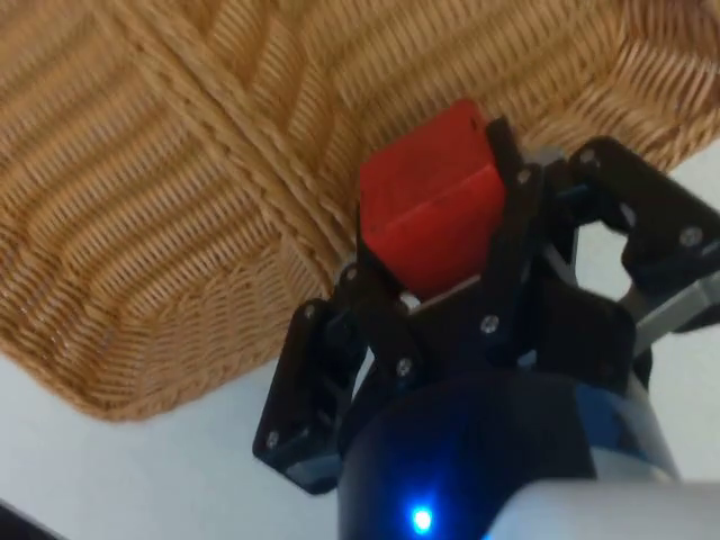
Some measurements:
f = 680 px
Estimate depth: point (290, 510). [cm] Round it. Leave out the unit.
58
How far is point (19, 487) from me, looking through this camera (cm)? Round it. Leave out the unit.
57
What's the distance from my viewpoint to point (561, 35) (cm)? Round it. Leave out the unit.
32
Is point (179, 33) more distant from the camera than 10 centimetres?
yes
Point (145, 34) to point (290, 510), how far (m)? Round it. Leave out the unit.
0.42
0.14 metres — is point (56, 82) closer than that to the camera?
no
